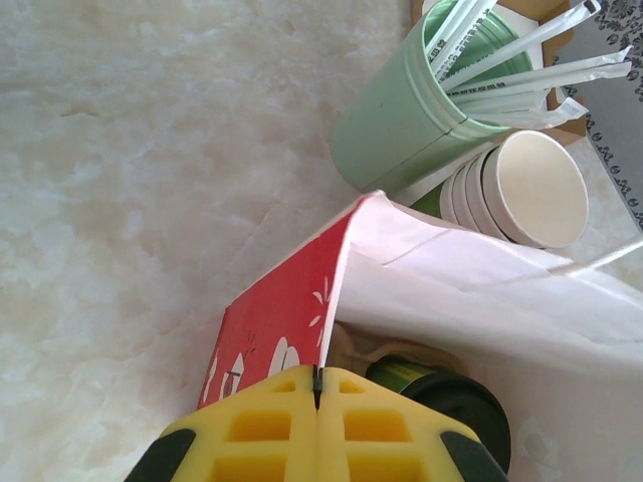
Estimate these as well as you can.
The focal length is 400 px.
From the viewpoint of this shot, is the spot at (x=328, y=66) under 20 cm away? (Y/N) N
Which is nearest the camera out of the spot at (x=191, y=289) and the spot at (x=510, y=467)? spot at (x=510, y=467)
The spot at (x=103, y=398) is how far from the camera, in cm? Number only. 29.0
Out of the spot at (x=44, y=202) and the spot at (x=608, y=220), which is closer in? spot at (x=44, y=202)
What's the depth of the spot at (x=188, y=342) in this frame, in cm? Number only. 31.9
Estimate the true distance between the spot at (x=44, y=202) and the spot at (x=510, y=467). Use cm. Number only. 39.1
